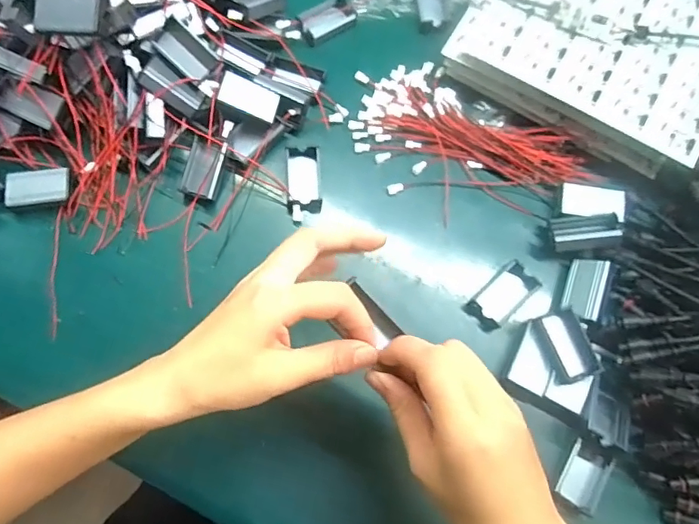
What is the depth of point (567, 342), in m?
0.380
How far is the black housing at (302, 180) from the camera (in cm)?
44.2
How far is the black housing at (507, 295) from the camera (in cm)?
41.5
